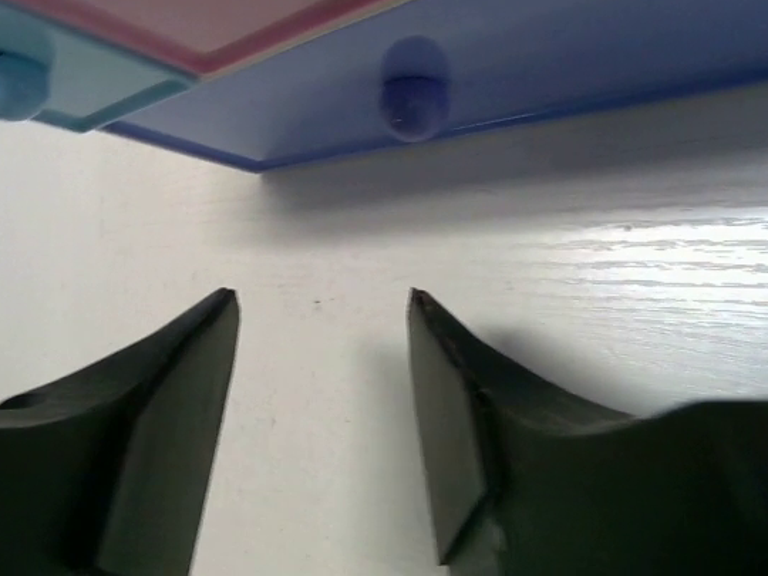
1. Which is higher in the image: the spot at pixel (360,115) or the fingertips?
the spot at pixel (360,115)
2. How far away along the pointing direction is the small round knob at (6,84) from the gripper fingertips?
about 3.4 cm
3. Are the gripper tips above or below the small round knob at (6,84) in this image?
below
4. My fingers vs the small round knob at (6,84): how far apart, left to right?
left 7.8 cm
